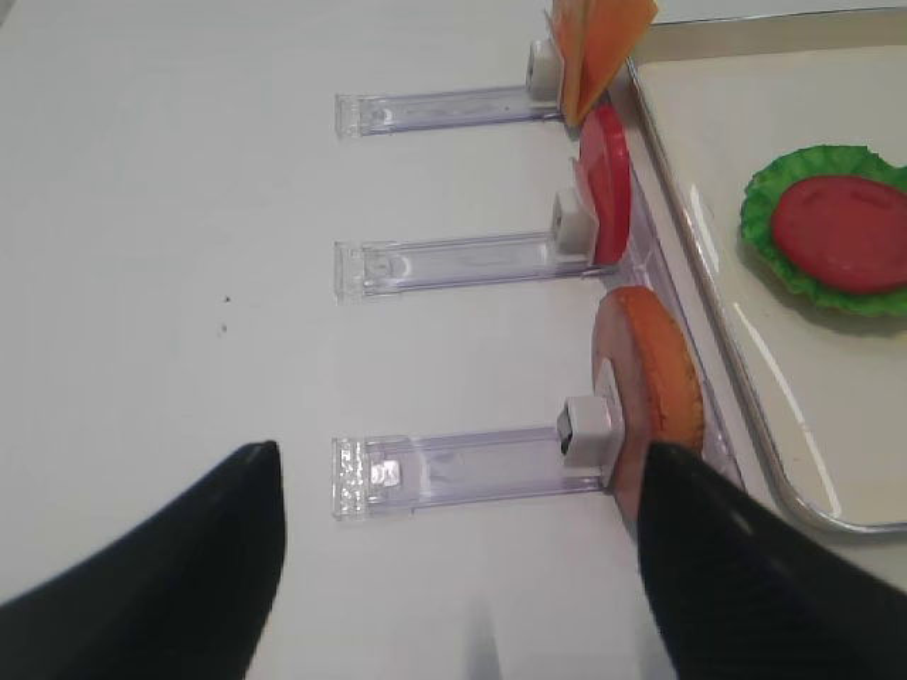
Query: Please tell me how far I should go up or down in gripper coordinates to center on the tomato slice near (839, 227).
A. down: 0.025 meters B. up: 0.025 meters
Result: A.
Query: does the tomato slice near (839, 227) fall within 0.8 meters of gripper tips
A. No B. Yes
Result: B.
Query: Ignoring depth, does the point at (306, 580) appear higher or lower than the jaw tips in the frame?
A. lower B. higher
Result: A.
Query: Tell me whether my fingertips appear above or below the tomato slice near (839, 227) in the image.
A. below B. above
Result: A.
